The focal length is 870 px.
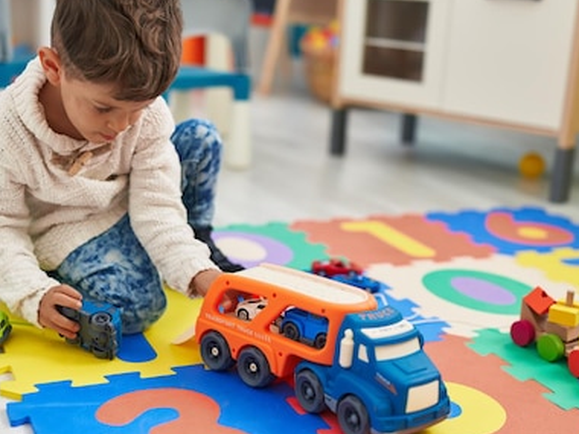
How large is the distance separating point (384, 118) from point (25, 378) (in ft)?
8.05

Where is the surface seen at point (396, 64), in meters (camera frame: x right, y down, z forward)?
(0.30, -0.42, 2.44)

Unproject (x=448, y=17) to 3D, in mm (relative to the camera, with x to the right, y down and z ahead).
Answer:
(416, -521, 2297)

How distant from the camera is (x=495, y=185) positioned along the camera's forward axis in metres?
2.33

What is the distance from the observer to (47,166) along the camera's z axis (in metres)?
1.12

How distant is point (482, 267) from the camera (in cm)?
160

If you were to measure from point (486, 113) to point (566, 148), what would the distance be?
23 centimetres

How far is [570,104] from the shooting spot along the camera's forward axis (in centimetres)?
209

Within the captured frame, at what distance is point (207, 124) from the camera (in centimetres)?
140

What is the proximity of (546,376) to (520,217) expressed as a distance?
0.88 metres

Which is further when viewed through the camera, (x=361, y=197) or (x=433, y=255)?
(x=361, y=197)

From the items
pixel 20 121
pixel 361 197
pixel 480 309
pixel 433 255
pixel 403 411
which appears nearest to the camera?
pixel 403 411

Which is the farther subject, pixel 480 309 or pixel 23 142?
pixel 480 309

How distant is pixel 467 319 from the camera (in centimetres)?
134

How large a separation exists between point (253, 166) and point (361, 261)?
0.82 metres

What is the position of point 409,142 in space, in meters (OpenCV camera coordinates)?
(0.39, -0.24, 2.84)

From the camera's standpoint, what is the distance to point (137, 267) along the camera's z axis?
1.23 metres

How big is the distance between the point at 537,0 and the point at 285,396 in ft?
4.66

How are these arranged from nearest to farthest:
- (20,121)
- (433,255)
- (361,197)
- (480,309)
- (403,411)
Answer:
(403,411)
(20,121)
(480,309)
(433,255)
(361,197)

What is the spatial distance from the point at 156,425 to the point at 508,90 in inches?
59.9

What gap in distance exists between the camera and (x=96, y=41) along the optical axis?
3.09ft

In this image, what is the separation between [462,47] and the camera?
2282 millimetres
